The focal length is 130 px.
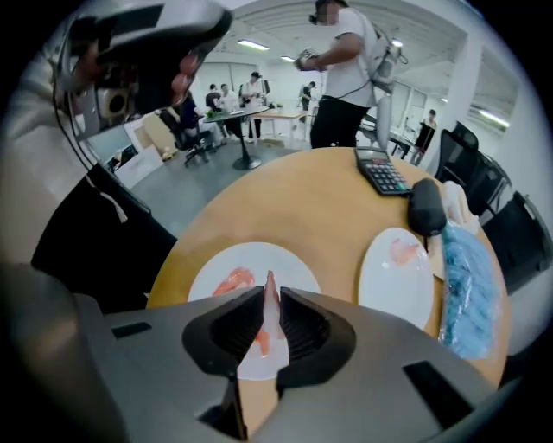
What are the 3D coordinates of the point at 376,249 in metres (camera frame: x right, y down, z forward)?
(0.137, 0.037, 0.146)

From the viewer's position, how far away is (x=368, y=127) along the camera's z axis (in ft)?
4.304

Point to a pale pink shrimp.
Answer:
[263, 340]

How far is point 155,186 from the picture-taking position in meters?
1.710

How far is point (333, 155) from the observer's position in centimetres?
33.4

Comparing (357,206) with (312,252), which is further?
(357,206)

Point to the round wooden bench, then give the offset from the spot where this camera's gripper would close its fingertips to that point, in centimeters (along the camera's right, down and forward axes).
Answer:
[320, 208], offset (8.7, -7.7, 11.0)

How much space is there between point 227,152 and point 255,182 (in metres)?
2.255

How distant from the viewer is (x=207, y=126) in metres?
1.855

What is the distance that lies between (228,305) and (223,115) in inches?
70.20

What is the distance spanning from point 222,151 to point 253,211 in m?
2.438

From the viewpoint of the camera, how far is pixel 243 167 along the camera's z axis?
1.675 meters

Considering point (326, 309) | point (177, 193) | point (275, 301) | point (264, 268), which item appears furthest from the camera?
point (177, 193)

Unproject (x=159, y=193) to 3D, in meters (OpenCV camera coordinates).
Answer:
(-1.726, -0.430, 1.568)

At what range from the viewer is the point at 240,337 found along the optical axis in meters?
0.070

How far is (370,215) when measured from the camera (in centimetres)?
20.0

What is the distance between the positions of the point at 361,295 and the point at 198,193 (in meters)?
1.734

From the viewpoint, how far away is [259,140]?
2.451 m

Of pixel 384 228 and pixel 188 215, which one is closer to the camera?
pixel 384 228
